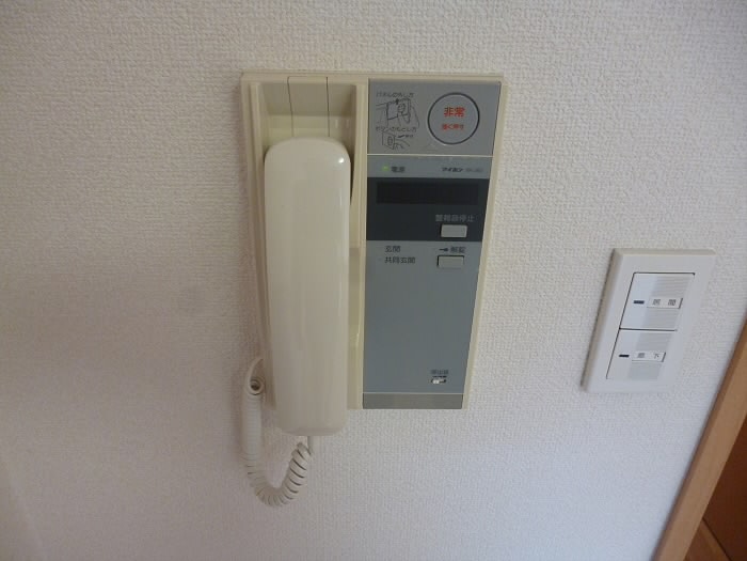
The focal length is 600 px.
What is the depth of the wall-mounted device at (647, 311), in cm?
44.2
